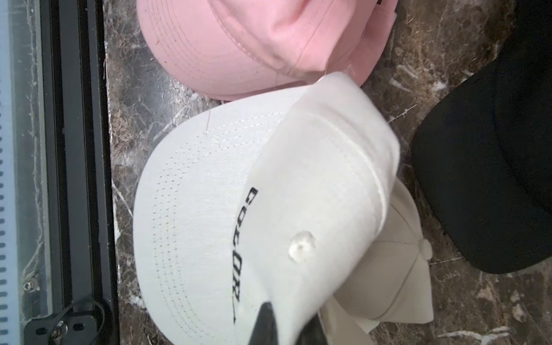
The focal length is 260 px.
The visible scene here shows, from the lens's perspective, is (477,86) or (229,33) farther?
(477,86)

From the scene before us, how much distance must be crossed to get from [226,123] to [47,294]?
254 mm

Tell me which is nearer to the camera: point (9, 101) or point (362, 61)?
point (362, 61)

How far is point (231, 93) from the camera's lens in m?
0.246

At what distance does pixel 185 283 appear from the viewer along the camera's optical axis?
0.179 meters

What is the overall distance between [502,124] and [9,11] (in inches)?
19.46

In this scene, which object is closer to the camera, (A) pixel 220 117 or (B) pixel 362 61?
(A) pixel 220 117

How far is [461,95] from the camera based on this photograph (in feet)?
0.806

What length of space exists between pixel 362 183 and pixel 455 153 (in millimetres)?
211

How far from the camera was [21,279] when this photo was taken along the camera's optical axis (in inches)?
10.66

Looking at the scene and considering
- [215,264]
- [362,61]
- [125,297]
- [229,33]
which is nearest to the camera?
[215,264]

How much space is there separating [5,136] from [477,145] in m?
0.462

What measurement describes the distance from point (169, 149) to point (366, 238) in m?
0.151

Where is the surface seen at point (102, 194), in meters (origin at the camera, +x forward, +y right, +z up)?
(0.274, -0.174, -0.021)

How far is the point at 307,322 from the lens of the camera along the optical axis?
0.072 metres

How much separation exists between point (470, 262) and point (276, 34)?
25.6 centimetres

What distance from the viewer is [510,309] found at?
25.3cm

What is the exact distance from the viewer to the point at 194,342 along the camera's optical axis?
184mm

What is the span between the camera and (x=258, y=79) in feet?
0.727

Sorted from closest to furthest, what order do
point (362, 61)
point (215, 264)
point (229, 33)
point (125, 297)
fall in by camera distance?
point (215, 264) < point (229, 33) < point (362, 61) < point (125, 297)

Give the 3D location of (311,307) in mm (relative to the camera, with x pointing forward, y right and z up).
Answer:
(70, 9, -33)

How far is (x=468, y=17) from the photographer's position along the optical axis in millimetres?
263

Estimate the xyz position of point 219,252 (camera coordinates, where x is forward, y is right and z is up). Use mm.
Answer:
(170, -35, -47)
